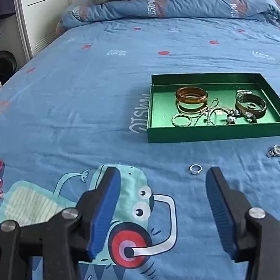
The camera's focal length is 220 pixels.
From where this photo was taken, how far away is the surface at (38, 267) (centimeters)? ~25.5 centimeters
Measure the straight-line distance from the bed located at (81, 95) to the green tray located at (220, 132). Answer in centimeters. ~37.6 centimeters
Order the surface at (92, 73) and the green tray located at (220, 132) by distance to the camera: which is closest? the green tray located at (220, 132)
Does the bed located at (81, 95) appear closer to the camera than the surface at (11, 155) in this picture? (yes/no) no
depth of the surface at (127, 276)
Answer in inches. ~9.6 inches
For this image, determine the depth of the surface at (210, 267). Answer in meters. ~0.236 meters
